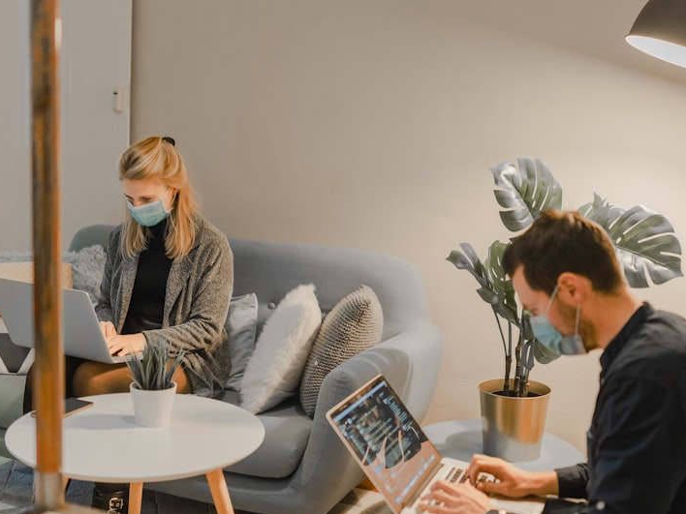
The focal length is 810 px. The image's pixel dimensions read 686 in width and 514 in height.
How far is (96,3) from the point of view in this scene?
3.45m

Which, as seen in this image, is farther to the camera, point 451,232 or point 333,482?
point 451,232

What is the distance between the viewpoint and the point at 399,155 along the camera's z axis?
299cm

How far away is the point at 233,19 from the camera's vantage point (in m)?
3.26

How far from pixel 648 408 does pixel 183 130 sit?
2.63 m

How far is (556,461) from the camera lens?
2.11 m

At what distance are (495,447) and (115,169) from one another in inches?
84.7

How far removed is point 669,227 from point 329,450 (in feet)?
3.54

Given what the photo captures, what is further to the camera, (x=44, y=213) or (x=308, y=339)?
(x=308, y=339)

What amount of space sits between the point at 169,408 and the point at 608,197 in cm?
158

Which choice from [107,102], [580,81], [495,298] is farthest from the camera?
[107,102]

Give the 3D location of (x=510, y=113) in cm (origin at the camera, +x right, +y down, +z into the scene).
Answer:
(58, -50, 280)

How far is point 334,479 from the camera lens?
2.28 meters

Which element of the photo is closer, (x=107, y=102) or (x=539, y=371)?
(x=539, y=371)

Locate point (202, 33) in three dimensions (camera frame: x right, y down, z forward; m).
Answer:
(-0.56, -0.90, 3.32)

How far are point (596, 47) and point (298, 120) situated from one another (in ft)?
3.76

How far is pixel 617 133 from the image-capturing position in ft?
8.70

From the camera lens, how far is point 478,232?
9.45 feet

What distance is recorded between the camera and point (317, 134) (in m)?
3.14

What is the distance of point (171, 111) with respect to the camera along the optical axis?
11.2ft

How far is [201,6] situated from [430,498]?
244 cm

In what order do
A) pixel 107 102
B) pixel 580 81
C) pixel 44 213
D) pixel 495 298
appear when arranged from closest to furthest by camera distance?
pixel 44 213
pixel 495 298
pixel 580 81
pixel 107 102

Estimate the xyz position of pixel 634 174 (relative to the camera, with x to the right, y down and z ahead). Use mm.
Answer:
(963, -273, 2636)
